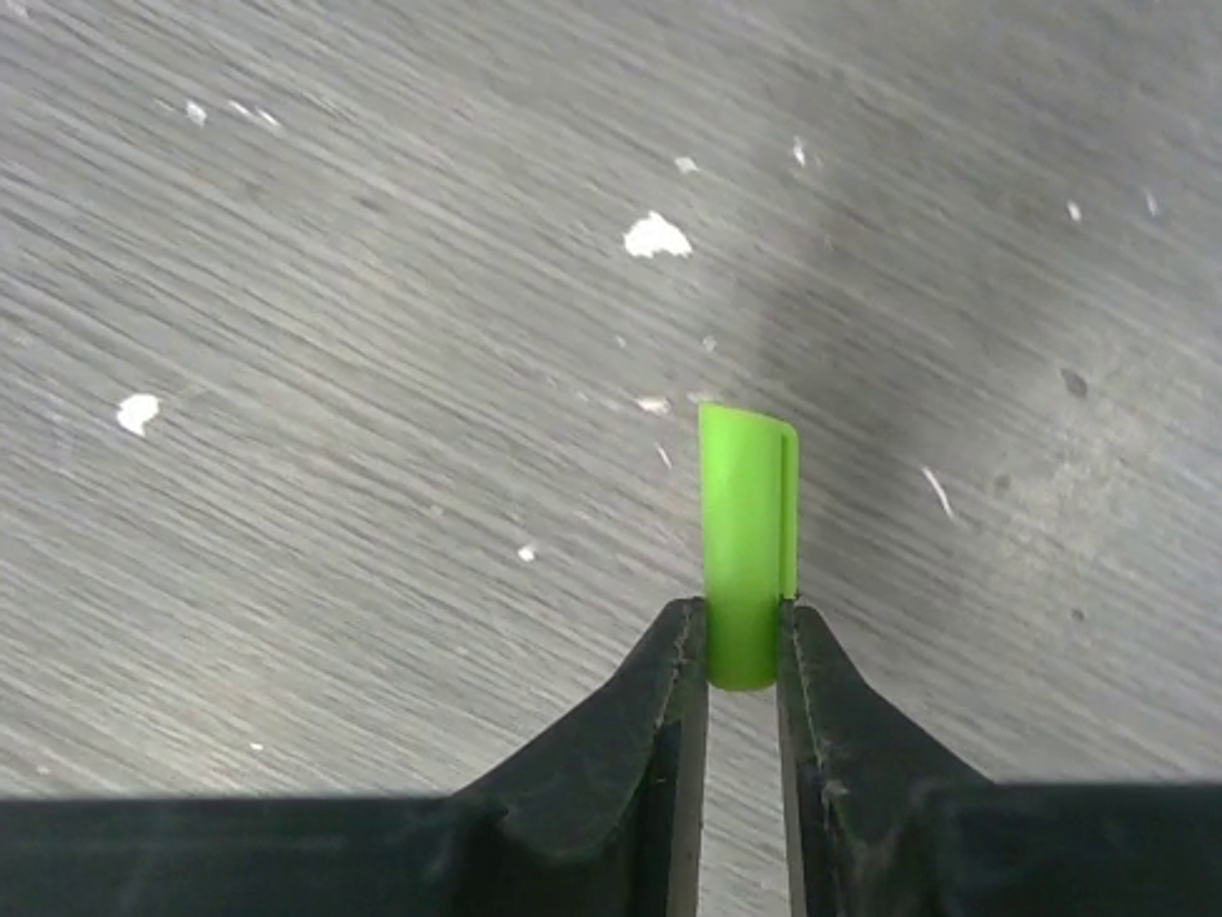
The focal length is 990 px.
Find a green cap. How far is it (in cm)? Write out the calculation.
Pixel: (749, 449)
Edge pixels: (748, 414), (748, 687)
Size in pixels = 687 - 414 = 273 px
Real size ≈ 3.9 cm
Distance = focal length · real size / size in pixels = 990 · 3.9 / 273 = 14.1 cm
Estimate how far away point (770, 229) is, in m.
0.16
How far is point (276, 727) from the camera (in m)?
0.20
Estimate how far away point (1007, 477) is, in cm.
16.9
